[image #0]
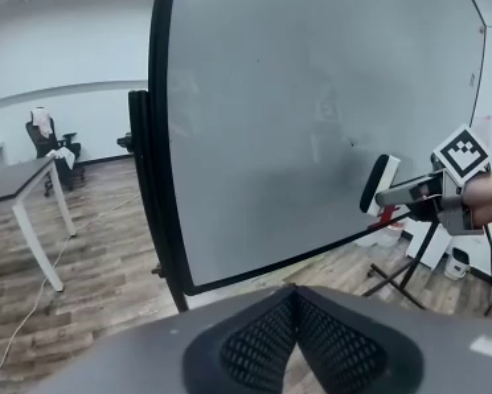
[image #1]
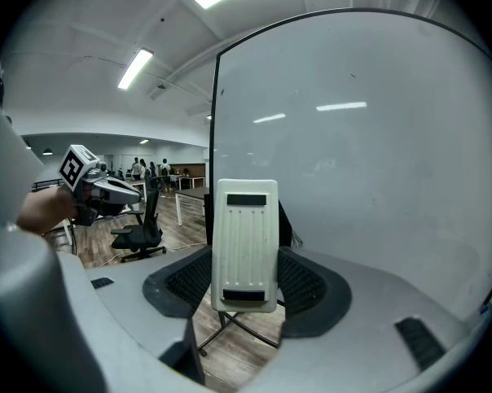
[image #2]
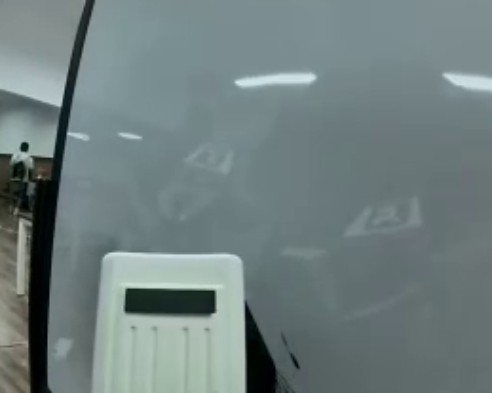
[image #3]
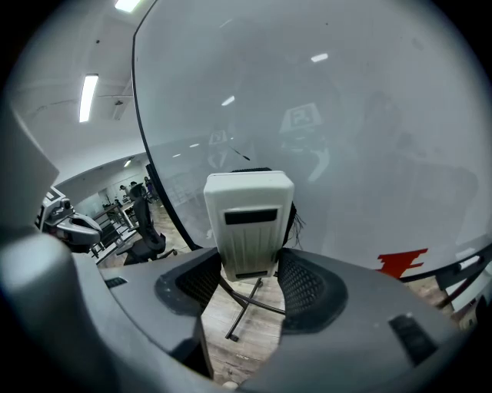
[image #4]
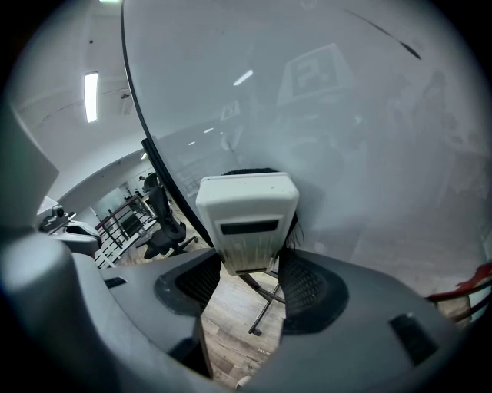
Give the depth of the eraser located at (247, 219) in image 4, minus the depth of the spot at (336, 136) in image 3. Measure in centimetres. -2.0 centimetres.
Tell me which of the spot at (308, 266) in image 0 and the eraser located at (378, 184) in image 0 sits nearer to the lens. The eraser located at (378, 184) in image 0.
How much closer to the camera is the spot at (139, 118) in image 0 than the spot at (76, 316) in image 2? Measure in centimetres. 6.9 centimetres.
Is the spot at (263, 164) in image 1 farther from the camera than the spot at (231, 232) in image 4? Yes.
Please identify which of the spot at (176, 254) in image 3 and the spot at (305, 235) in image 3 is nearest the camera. The spot at (305, 235) in image 3.
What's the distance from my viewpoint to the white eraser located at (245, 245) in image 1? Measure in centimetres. 9.5 centimetres.
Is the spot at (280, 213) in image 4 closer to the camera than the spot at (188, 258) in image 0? Yes.
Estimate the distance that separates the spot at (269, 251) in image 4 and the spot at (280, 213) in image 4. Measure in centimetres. 4.0 centimetres.
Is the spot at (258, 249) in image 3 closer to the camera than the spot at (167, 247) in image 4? Yes.
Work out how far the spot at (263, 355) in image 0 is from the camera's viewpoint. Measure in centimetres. 7.9 centimetres.
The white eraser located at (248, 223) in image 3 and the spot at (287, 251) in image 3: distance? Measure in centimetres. 4.4 centimetres.
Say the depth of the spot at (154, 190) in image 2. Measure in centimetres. 23.2 centimetres.
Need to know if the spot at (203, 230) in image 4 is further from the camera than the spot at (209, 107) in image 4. Yes.
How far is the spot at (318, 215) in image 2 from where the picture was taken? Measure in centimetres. 17.1 centimetres.
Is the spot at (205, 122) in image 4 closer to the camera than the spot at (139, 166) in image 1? Yes.
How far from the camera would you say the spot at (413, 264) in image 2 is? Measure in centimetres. 14.5 centimetres.
